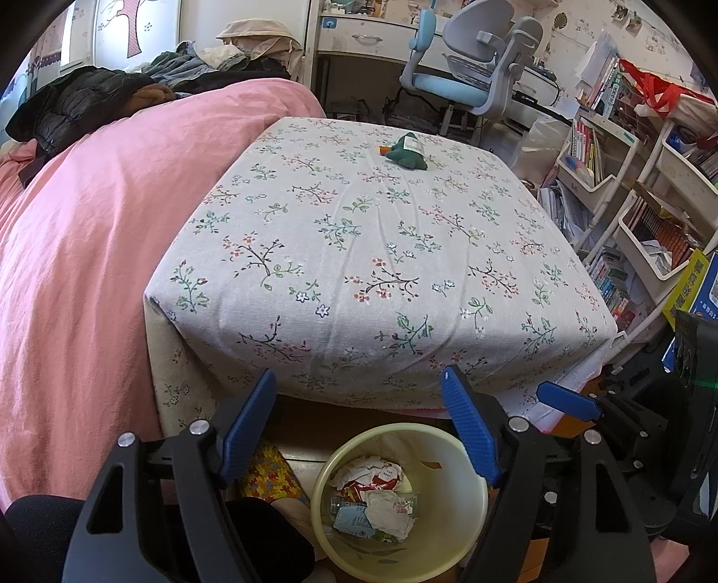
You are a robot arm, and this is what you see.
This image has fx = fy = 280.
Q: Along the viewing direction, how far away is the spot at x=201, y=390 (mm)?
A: It's about 238 millimeters away.
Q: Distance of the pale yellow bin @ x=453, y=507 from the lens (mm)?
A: 307 millimeters, roughly.
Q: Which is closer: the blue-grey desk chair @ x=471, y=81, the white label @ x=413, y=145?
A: The white label is nearer the lens.
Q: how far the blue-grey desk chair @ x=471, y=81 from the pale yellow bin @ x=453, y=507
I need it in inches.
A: roughly 45.6 inches
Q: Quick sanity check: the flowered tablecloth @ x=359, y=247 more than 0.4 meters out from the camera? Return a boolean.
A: False
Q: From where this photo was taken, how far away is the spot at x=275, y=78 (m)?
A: I'd say 0.595 meters.
